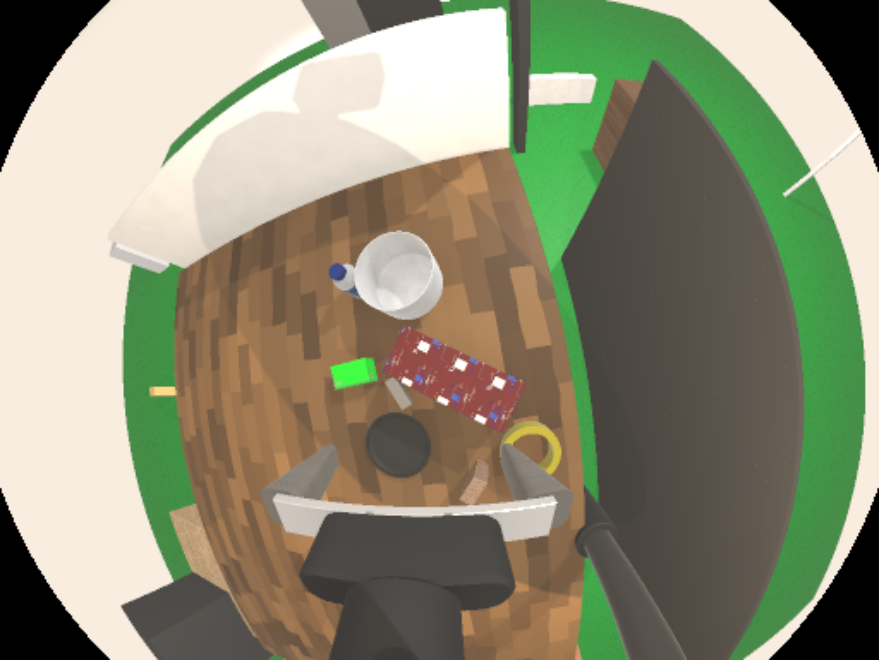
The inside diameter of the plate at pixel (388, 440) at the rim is 0.122 m.
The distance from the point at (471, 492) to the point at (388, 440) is 0.199 m.
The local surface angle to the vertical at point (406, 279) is 90°.
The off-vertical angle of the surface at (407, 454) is 90°.
